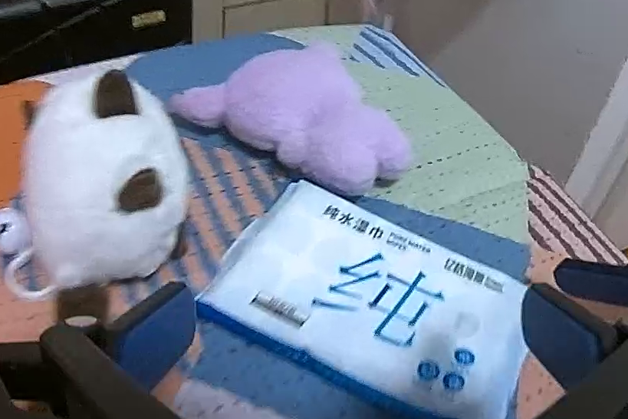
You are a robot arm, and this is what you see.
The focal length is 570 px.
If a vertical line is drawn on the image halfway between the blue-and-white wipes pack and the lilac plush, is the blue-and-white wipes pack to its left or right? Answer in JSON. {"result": "right"}
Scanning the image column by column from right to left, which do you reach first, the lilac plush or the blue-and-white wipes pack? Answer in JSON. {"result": "the blue-and-white wipes pack"}
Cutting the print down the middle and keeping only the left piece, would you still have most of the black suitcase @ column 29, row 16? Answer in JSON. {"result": "yes"}
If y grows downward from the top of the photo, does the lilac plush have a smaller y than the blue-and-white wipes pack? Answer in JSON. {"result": "yes"}
